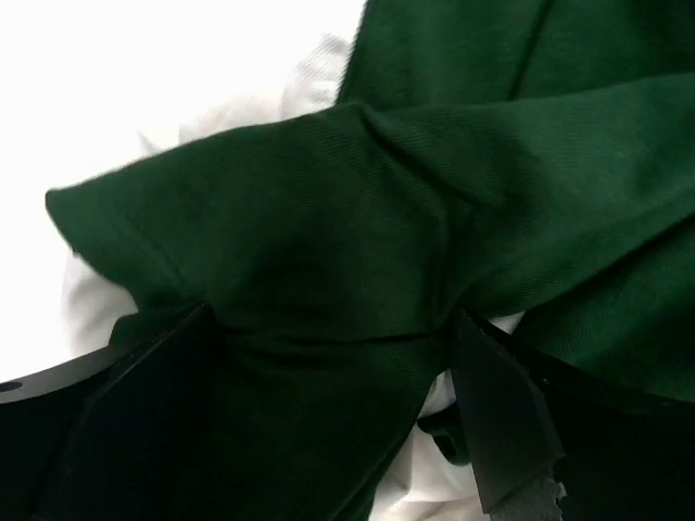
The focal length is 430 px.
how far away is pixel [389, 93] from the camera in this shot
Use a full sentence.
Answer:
Relative to the camera, pixel [389, 93] sits at a depth of 128 mm.
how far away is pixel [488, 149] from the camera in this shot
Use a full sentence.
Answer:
Relative to the camera, pixel [488, 149] sits at a depth of 113 mm.
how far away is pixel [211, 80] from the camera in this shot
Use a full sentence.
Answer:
Relative to the camera, pixel [211, 80] sits at a depth of 142 mm.
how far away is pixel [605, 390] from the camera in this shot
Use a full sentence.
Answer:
Relative to the camera, pixel [605, 390] sits at a depth of 76 mm.
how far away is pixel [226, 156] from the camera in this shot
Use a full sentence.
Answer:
Relative to the camera, pixel [226, 156] sits at a depth of 119 mm.
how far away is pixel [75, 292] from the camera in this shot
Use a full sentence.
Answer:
Relative to the camera, pixel [75, 292] sits at a depth of 163 mm.
